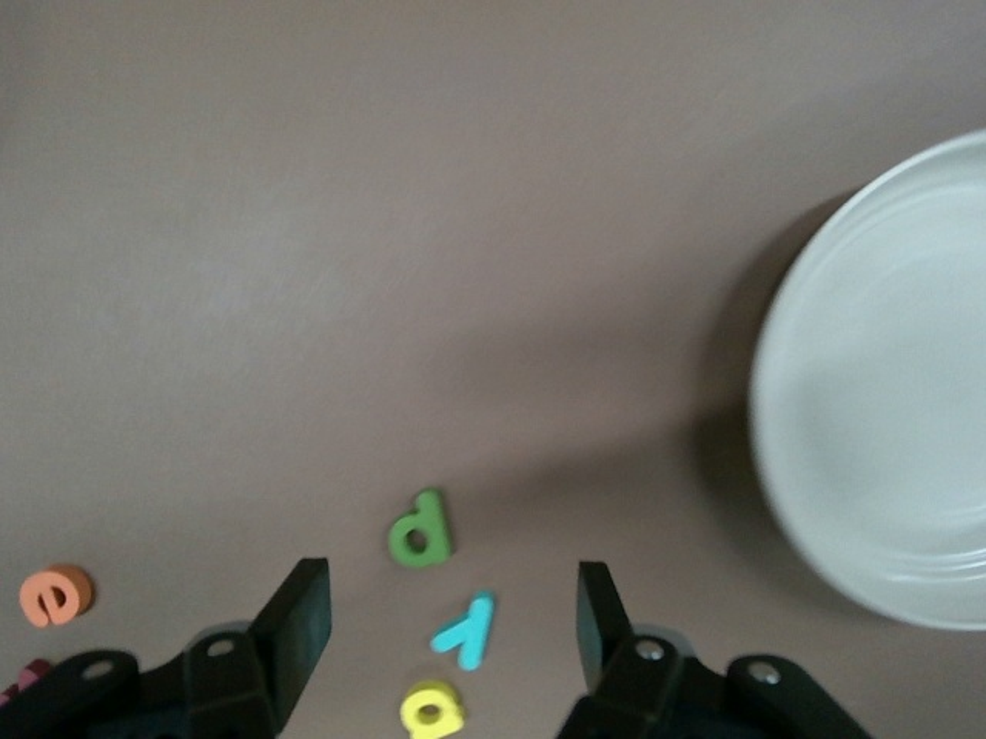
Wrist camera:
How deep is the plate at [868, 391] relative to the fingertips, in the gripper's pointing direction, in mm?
Close to 91 millimetres.
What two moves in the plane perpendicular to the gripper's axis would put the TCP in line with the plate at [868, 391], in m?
Go 0.169 metres right and 0.041 metres up.
